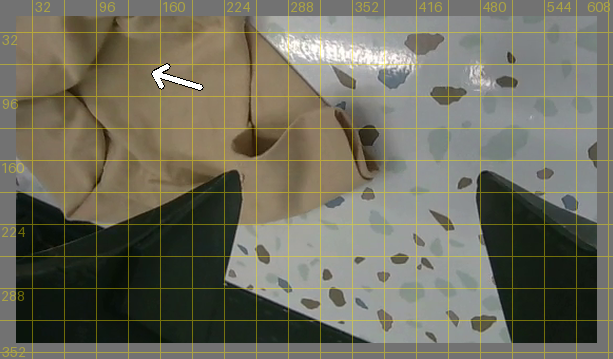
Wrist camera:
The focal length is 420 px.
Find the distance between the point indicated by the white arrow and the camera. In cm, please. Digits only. 29.2
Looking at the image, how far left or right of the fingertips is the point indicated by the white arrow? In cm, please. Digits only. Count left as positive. +14.5
